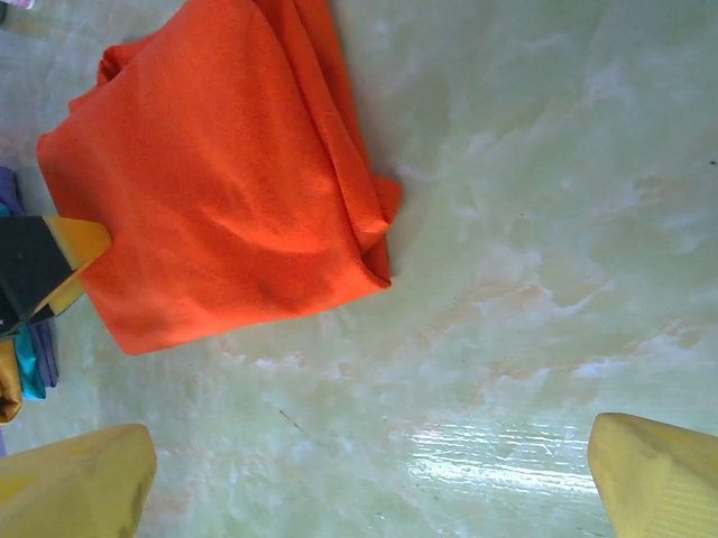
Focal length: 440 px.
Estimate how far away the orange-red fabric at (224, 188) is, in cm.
22.4
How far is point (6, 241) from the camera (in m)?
0.235
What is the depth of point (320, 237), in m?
0.201
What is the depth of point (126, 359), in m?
0.354
